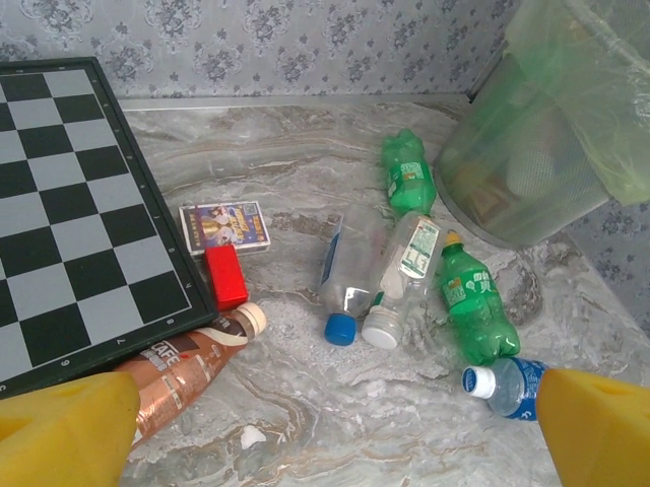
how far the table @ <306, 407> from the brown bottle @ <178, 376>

13.1 cm

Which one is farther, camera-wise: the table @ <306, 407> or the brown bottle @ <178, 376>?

the table

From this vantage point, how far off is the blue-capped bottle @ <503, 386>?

41.0 cm

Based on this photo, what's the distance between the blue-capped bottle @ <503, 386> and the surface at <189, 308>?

32.2 cm

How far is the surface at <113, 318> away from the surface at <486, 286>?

37.8 cm

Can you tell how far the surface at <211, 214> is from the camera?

43.3 cm

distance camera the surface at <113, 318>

32.6 cm

